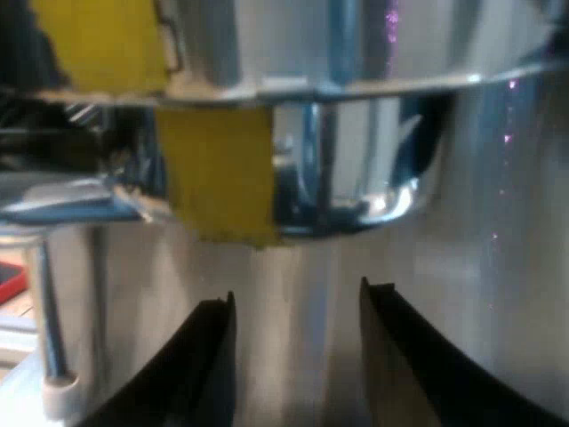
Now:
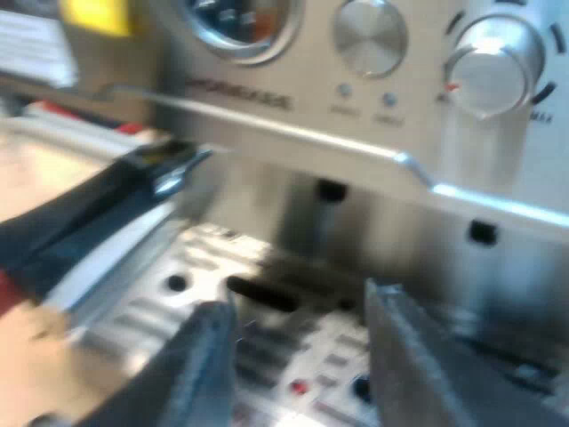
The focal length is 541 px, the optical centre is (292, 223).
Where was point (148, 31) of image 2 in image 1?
out of view
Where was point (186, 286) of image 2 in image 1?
out of view
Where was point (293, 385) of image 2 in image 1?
out of view
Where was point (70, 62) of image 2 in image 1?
out of view
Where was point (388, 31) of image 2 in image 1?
out of view
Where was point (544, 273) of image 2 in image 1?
out of view
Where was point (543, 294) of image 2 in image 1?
out of view
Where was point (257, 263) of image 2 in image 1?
out of view
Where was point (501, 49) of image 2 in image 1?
out of view
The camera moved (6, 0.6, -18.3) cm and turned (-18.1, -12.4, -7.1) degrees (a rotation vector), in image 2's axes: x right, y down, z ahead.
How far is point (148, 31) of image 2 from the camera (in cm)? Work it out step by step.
Same point in image 1: out of view, so can't triangulate
Estimated depth ≈ 17.7 cm
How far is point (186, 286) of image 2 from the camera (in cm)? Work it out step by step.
Same point in image 1: out of view, so can't triangulate
Estimated depth ≈ 37.6 cm
